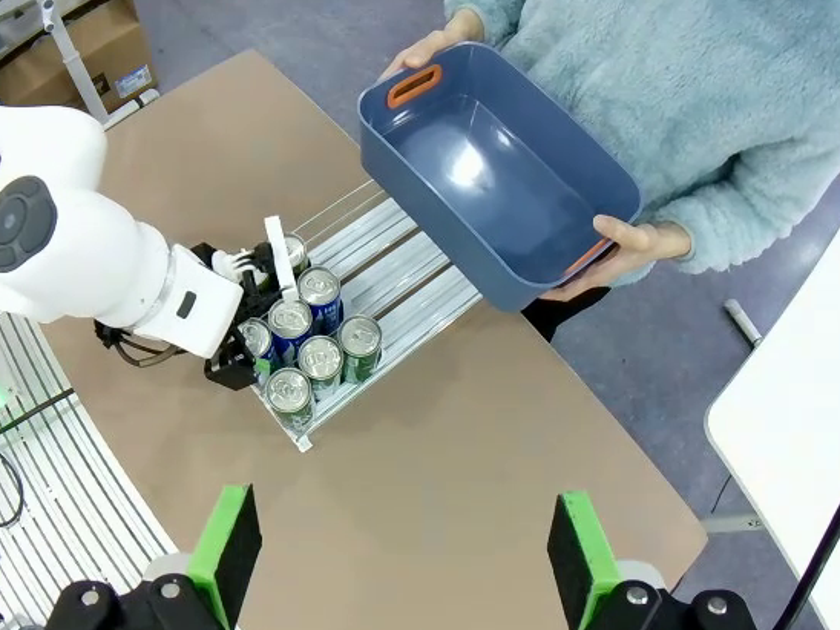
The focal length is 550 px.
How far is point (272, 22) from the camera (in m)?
2.048
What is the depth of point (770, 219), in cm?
54.4
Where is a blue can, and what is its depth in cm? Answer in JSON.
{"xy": [290, 318], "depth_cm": 63.1}
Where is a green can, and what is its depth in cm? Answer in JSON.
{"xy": [290, 388], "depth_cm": 60.8}
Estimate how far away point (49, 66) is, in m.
1.511
